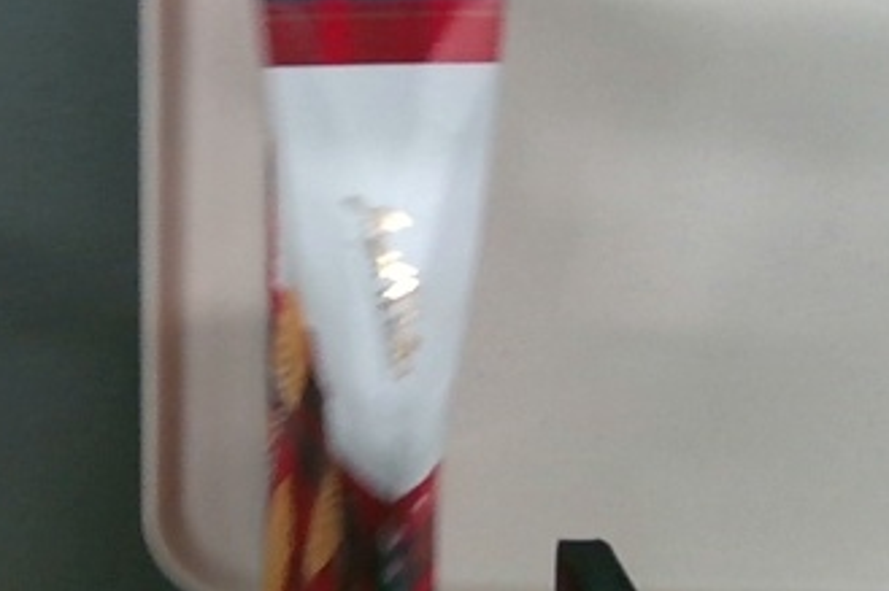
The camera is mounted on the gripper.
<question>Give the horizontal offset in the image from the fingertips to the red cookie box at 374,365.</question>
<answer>It's 2.2 cm to the right.</answer>
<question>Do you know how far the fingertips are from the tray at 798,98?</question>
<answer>roughly 20.1 cm</answer>
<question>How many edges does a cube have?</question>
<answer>Twelve edges.</answer>
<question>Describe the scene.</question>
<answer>A red and white package with golden-brown shapes printed on it lies in a pale tray with a rounded corner. A dark surface shows along the left side. A small dark object, probably part of the gripper, pokes in at the bottom edge.</answer>
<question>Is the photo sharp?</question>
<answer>No, it's blurry.</answer>
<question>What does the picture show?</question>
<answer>It shows a close view of a red and white package lying near the left side of a pale tray.</answer>
